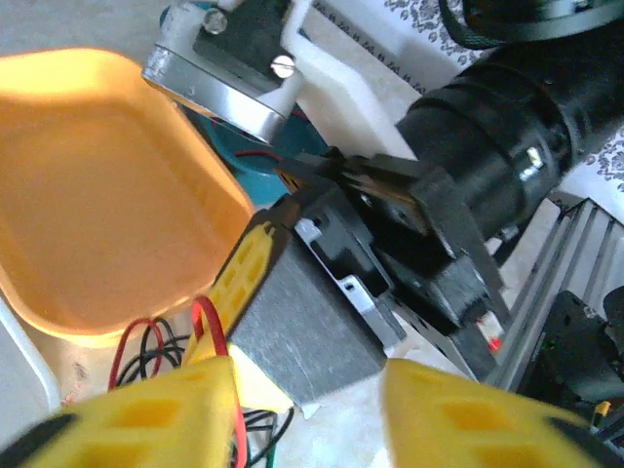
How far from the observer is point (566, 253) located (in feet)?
1.612

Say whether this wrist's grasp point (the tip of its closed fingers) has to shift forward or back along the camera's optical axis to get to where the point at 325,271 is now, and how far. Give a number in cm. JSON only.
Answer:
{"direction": "forward", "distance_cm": 2.6}

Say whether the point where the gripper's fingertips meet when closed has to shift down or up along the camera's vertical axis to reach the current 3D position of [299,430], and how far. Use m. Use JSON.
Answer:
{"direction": "down", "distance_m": 0.109}

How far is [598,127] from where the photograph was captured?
13.3 centimetres

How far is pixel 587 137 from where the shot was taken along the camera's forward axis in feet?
0.434

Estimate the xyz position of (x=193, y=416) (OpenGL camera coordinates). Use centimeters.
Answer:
(-1.9, -3.1, -6.5)

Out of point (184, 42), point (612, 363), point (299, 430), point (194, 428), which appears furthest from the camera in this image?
point (612, 363)

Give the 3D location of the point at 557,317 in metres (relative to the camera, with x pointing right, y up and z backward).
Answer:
(0.276, -0.088, -0.417)

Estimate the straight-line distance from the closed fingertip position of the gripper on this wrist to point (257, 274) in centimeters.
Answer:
3.7

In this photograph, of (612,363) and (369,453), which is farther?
(612,363)

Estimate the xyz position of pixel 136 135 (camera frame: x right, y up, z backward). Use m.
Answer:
(-0.164, 0.099, -0.370)

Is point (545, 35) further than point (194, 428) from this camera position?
Yes

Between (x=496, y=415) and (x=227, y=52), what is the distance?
3.90 inches

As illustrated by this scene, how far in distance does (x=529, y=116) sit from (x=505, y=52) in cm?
3.0

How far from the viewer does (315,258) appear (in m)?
0.118

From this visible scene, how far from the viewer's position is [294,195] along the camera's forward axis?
132 millimetres

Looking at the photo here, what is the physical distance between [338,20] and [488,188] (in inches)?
26.49

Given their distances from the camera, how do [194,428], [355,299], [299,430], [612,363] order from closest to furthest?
[194,428] → [355,299] → [299,430] → [612,363]

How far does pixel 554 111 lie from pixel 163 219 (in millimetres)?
295

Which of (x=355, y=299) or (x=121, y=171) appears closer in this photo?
(x=355, y=299)

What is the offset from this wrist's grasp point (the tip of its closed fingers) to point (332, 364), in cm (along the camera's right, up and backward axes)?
(0.8, -0.6, -2.9)

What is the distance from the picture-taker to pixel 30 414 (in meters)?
0.238

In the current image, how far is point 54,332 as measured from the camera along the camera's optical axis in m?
0.208

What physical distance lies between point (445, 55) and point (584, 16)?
1.840 feet

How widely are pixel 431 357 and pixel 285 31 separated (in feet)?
1.061

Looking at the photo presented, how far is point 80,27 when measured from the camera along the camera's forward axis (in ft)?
1.403

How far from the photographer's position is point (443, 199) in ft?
0.304
